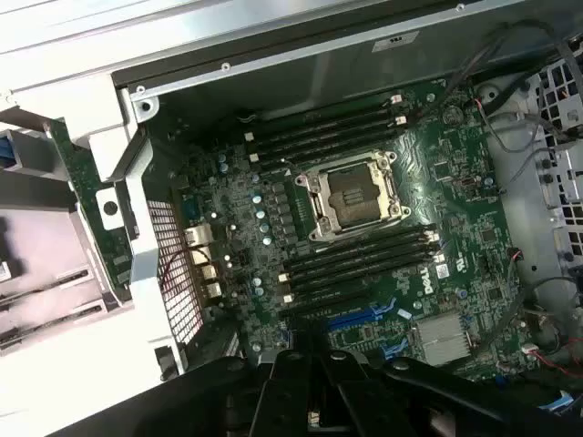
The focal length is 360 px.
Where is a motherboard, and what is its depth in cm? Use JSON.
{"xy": [349, 218], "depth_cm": 35.1}
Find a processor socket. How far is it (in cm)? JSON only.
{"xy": [352, 195], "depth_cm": 35.1}
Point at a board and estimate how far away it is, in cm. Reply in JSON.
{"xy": [442, 167], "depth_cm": 35.4}
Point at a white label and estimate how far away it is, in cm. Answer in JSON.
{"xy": [442, 269], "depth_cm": 35.6}
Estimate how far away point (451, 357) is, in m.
0.351
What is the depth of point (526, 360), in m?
0.358
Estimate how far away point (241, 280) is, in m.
0.352
